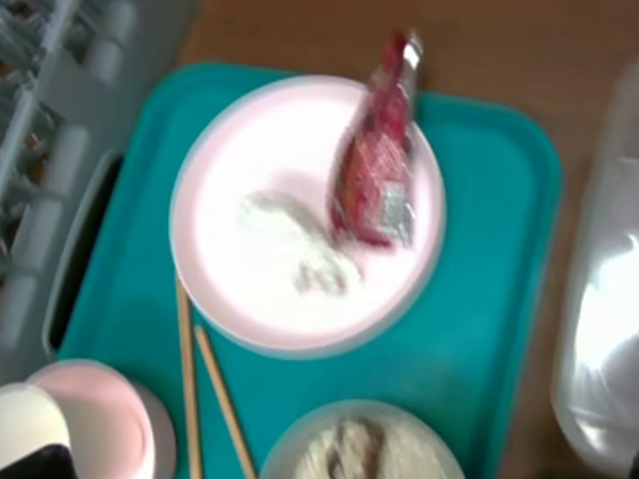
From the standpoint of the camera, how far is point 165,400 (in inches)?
15.59

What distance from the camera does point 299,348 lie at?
358 millimetres

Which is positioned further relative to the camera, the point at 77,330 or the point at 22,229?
the point at 77,330

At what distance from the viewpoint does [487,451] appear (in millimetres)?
323

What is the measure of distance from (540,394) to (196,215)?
255 mm

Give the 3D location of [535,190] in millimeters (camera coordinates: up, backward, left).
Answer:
(31, -359, -136)

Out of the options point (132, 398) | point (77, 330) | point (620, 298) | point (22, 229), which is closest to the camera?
point (620, 298)

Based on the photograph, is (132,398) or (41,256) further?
(41,256)

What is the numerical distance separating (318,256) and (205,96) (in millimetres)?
159

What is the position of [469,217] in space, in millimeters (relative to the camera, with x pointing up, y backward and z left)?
(14, -368, -97)

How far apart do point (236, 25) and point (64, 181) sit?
177 mm

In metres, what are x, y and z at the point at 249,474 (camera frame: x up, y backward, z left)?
(-0.151, -0.364, 0.045)

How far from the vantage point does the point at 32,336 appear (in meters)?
0.40

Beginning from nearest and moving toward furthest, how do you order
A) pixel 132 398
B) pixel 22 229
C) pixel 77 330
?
pixel 132 398, pixel 22 229, pixel 77 330

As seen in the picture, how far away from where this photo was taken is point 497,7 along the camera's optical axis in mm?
401

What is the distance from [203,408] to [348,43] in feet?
0.92

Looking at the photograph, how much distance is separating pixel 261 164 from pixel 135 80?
115 millimetres

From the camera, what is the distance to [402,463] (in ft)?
1.06

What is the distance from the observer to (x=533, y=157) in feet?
1.19

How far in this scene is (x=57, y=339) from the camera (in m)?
0.41

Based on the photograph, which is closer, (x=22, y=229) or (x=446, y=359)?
(x=446, y=359)

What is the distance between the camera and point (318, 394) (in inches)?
14.46

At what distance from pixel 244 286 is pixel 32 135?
16.2cm
